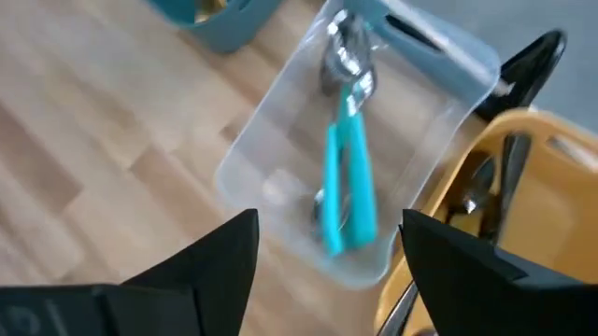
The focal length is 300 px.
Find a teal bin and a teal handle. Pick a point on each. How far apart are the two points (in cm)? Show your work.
Teal bin: at (225, 33), depth: about 26.0 cm
Teal handle: at (360, 231), depth: about 25.5 cm
Difference across the image: about 20.5 cm
Depth difference = 26.0 - 25.5 = 0.5 cm
Distance = sqrt(difference across the image^2 + depth difference^2) = sqrt(20.5^2 + 0.5^2) = 20.5 cm
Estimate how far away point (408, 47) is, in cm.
26.9
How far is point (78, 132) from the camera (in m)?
0.313
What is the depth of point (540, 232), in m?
0.258
